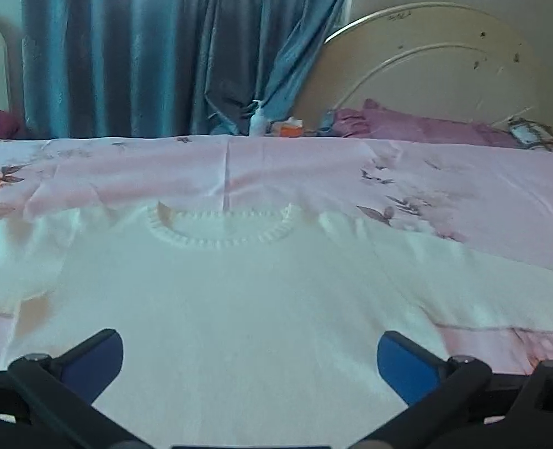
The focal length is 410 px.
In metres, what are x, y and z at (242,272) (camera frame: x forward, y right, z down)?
(0.370, -0.031, 0.044)

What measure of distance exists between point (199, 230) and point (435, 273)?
0.251 metres

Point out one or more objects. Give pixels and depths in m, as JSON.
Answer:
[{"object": "white sweater", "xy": [240, 299], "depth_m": 0.342}, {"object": "pink bedsheet", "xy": [511, 205], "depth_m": 0.572}]

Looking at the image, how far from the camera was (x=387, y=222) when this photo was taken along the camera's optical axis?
0.484 metres

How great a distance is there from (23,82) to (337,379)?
5.642 feet

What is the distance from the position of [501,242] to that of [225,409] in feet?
1.338

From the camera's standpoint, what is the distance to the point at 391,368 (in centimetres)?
12.9

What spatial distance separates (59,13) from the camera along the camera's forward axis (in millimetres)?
1283

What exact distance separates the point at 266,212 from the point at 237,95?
1.306m

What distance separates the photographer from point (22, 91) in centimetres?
144.1

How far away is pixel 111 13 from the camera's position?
136.4 centimetres

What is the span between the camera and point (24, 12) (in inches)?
49.32

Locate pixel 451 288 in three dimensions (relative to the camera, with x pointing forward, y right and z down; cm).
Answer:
(39.0, 17.9, 6.4)

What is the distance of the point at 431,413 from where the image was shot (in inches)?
2.91

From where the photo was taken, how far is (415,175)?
61.2cm

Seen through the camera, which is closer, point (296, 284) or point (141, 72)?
point (296, 284)

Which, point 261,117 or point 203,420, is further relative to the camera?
point 261,117

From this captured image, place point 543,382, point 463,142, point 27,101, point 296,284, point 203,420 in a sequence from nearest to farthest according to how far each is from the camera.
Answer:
point 543,382 → point 203,420 → point 296,284 → point 27,101 → point 463,142
